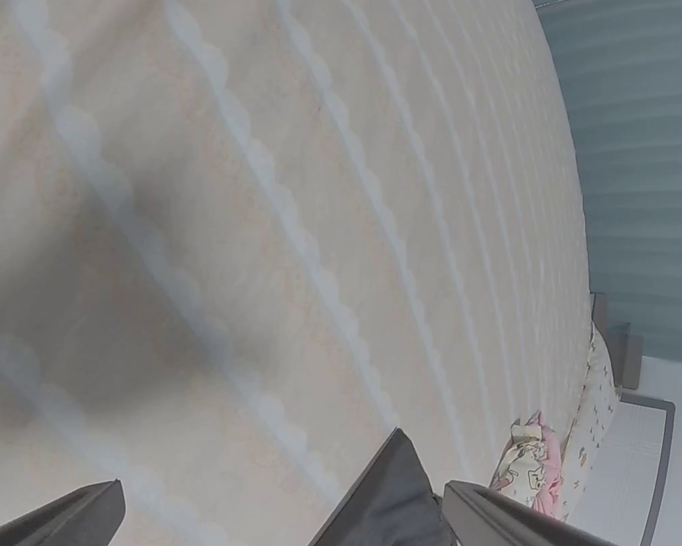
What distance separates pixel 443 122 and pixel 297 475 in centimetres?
33.1

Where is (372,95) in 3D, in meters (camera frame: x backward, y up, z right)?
(-0.252, 0.132, 0.026)

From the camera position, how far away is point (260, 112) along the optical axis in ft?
0.594

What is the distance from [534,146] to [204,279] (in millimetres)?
657

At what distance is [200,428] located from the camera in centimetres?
15.3

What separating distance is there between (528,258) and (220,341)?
52.7 cm

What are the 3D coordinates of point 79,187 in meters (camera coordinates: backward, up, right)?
(-0.115, 0.038, -0.103)

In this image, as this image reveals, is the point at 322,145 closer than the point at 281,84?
No

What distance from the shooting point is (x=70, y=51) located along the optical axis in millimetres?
109

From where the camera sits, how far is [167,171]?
0.472 ft

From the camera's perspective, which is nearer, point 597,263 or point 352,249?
point 352,249

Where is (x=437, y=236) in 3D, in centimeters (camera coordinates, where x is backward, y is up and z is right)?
(-31.6, 3.3, 8.6)

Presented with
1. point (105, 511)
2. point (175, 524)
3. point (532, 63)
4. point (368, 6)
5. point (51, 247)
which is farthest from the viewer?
point (532, 63)

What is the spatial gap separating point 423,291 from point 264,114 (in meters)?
0.190

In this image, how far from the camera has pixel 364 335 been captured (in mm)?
243

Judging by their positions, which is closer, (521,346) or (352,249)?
(352,249)

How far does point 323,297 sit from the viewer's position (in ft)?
0.704

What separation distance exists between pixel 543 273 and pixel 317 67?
586 mm

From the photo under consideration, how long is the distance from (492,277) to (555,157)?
1.753ft

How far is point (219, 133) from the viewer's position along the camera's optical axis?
0.164 m

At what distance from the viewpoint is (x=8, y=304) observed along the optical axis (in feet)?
0.308

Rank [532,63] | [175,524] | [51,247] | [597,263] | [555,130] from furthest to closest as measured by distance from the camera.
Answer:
[597,263]
[555,130]
[532,63]
[175,524]
[51,247]

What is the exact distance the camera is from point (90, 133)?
0.388 ft
